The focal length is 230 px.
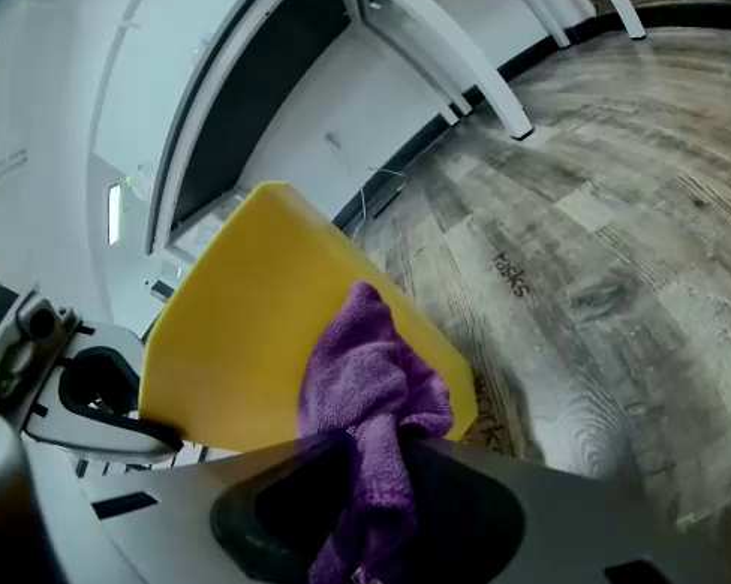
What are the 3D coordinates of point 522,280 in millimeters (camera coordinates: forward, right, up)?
(281, 219, 21)

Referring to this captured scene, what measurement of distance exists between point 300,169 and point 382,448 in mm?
1464

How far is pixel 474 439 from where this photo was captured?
206 mm

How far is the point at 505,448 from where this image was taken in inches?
6.90

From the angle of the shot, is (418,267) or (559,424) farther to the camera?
(418,267)

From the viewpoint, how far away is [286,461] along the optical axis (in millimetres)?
58

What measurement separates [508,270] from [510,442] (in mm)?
241

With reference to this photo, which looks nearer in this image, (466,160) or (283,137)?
(466,160)

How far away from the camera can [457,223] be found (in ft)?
1.614

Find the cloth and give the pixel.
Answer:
(369, 378)

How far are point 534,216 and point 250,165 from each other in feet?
4.764

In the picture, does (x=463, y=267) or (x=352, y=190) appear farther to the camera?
(x=352, y=190)

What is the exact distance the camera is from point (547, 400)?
17.3 centimetres

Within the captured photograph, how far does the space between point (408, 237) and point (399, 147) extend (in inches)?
32.31

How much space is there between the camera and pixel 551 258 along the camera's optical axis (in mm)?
259

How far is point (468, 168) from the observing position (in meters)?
0.620

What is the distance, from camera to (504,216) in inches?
15.11

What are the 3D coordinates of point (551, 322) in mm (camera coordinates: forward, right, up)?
(216, 217, -30)
